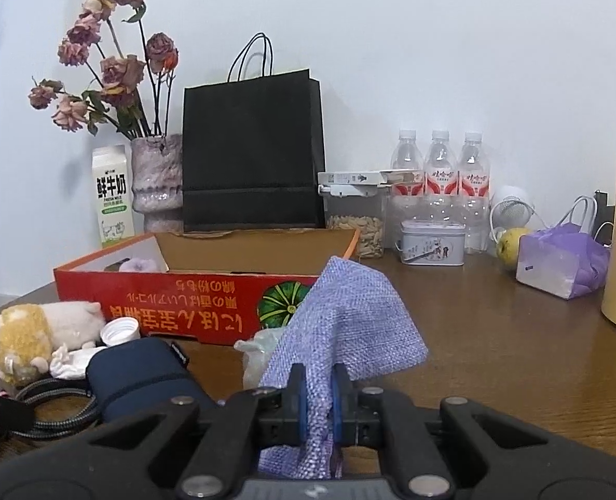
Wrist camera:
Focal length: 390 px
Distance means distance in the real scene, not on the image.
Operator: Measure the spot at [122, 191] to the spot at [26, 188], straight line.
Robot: about 0.525 m
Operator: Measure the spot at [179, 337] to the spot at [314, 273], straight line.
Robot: about 0.234 m
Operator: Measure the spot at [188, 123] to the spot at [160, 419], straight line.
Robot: about 0.672 m
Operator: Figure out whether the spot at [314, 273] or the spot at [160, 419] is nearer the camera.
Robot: the spot at [160, 419]
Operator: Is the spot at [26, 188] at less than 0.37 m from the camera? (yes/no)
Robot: no
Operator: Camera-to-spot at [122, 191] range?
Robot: about 0.679 m
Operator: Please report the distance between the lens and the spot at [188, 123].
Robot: about 0.662 m
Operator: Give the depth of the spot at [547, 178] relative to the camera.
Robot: about 0.641 m
